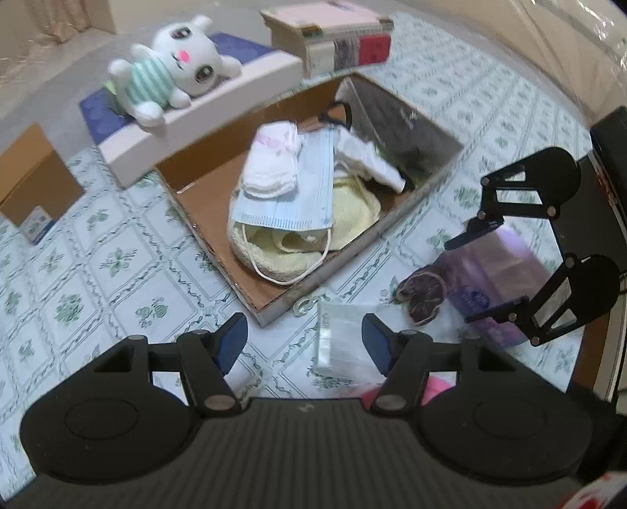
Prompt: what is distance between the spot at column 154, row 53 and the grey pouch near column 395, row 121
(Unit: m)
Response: 0.341 m

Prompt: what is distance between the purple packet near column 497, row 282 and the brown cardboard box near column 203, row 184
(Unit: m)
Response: 0.362 m

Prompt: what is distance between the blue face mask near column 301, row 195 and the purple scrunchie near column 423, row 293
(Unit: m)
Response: 0.153 m

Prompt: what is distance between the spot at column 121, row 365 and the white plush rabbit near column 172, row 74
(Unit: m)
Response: 0.383 m

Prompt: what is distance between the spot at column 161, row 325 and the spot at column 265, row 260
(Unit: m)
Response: 0.134 m

